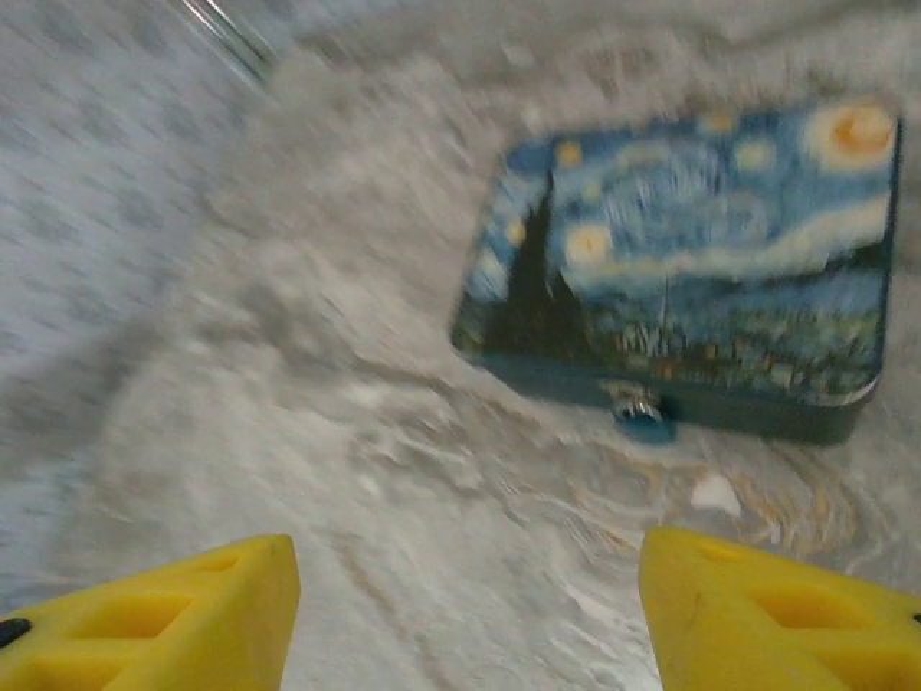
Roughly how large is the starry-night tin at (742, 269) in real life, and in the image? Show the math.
Actual size ≈ 17.1 cm
Endpoints: (470, 268), (890, 271)
Size in the image = √((890 − 470)² + (271 − 268)²) = 420 px
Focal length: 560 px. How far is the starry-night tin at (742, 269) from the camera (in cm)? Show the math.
Depth = focal length × actual size / size in the image = 560 × 17.1 / 420 = 22.8 cm
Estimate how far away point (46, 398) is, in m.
0.546
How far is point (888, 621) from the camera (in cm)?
6.2
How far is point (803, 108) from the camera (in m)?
0.230
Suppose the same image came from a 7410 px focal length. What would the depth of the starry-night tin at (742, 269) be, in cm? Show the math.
Depth = focal length × actual size / size in the image = 7410 × 17.1 / 420 = 301.7 cm
